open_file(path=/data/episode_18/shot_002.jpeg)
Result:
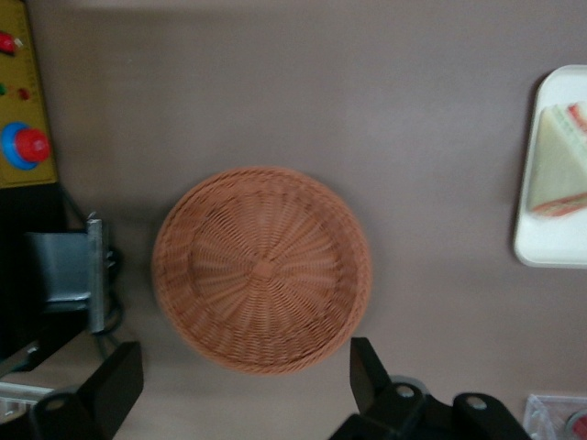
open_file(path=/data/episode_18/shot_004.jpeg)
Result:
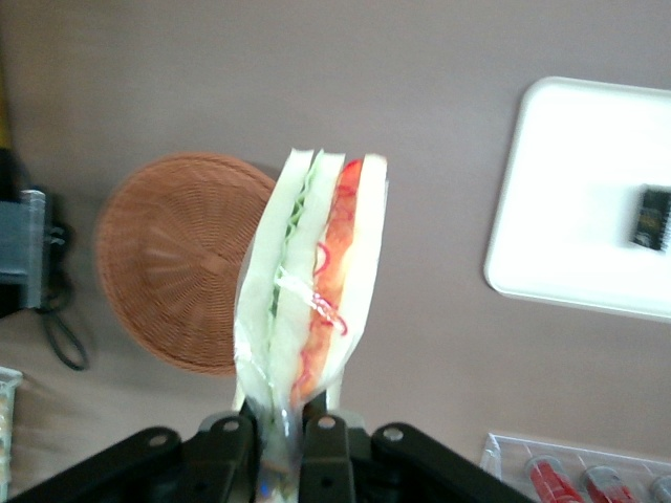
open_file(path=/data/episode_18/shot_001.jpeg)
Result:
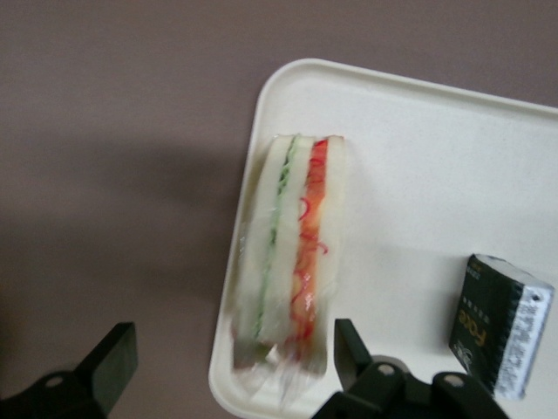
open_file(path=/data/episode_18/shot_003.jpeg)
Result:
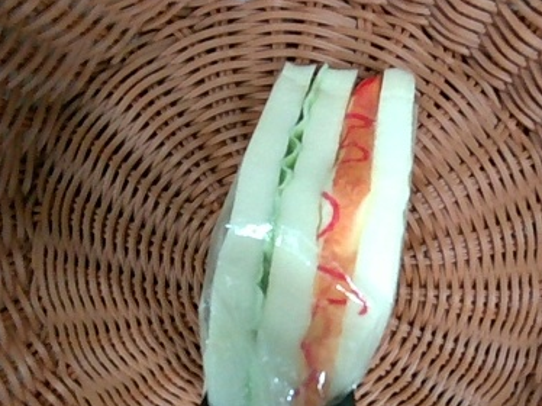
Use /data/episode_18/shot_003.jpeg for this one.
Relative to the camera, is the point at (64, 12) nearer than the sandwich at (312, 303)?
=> No.
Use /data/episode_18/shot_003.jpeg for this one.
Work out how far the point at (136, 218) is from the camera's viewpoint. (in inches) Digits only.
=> 9.2
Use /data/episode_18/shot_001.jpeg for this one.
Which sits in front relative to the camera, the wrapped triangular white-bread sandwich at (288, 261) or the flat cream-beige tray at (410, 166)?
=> wrapped triangular white-bread sandwich
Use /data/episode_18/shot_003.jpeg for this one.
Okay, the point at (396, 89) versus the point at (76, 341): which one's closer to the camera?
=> point at (396, 89)
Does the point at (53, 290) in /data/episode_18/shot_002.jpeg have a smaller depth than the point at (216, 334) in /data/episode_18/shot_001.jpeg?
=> No.
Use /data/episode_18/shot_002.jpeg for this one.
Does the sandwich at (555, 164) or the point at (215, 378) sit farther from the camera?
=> point at (215, 378)
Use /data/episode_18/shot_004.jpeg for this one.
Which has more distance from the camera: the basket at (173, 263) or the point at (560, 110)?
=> basket at (173, 263)
